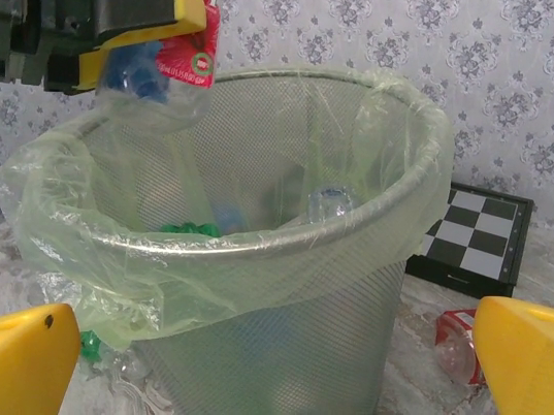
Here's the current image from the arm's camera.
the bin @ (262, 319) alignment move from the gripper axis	6 mm left, 89 mm down
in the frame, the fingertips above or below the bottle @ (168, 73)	Below
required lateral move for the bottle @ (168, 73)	Left
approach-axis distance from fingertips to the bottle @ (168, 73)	142 mm
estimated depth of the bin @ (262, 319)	210 mm
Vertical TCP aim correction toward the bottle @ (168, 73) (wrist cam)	Up
